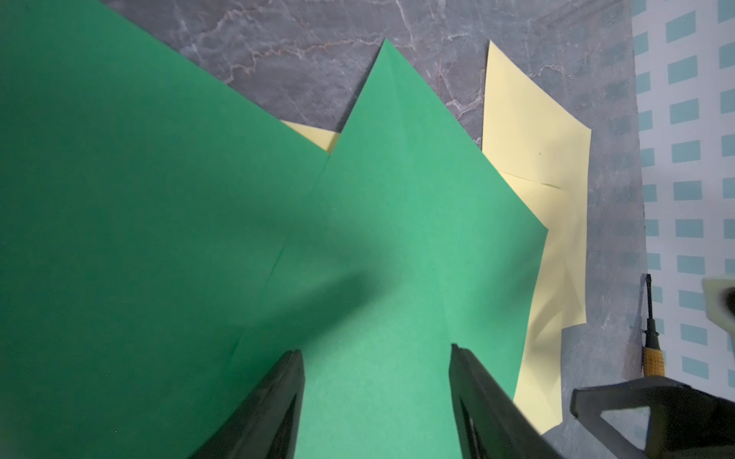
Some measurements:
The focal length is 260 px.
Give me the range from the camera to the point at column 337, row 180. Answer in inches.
Approximately 4.2in

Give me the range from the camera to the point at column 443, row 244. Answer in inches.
Approximately 5.7in

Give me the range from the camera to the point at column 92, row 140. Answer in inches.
Approximately 2.7in

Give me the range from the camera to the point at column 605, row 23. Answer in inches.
Approximately 12.3in

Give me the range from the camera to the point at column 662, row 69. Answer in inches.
Approximately 16.6in

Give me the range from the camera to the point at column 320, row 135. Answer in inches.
Approximately 4.1in

